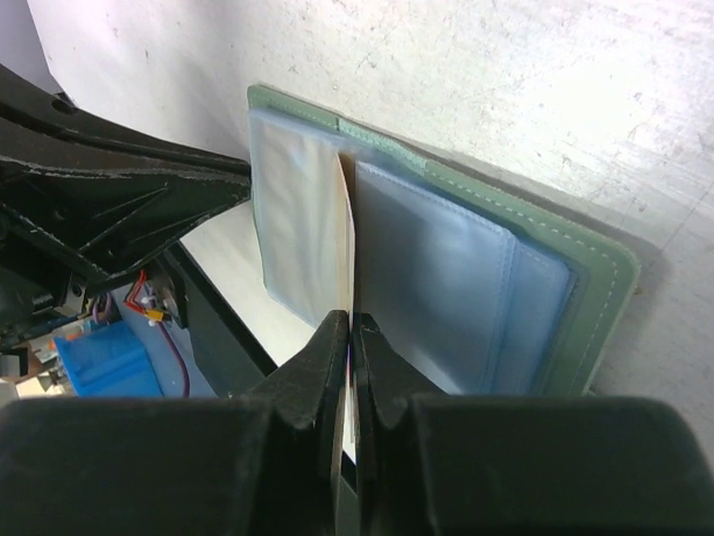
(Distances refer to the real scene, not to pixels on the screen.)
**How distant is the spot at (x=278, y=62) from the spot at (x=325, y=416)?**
They're about 14.0 cm apart.

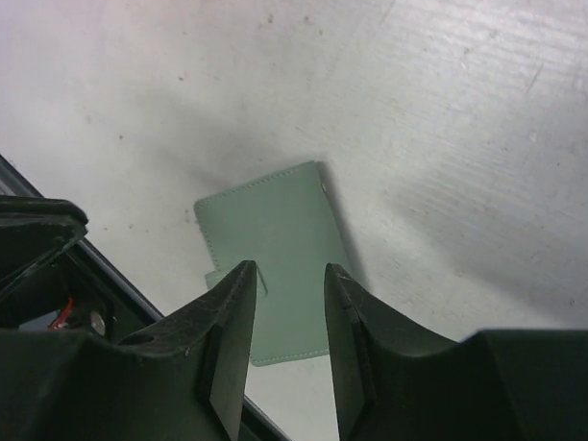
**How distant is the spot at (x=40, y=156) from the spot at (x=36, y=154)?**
They're about 1.5 cm apart.

